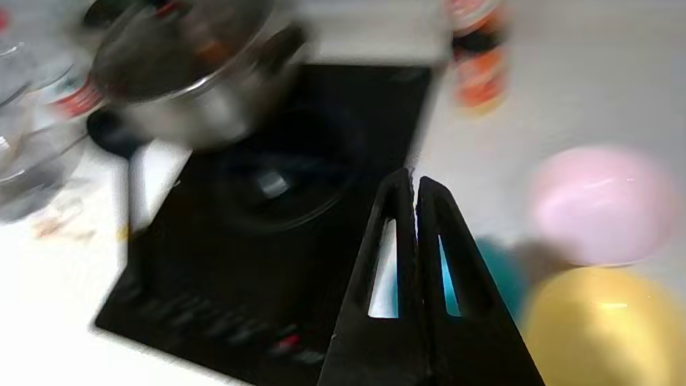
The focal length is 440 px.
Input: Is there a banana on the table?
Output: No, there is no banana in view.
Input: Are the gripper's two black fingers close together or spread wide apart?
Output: Close together
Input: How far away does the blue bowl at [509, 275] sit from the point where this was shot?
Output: 36.7 centimeters
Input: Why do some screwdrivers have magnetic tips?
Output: A magnetic tip holds steel screws in place so they don't fall off while being positioned.
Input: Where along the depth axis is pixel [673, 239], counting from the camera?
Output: 37.4 centimeters
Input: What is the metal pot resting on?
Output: The black cooktop
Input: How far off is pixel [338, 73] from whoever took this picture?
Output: 60.9 centimeters
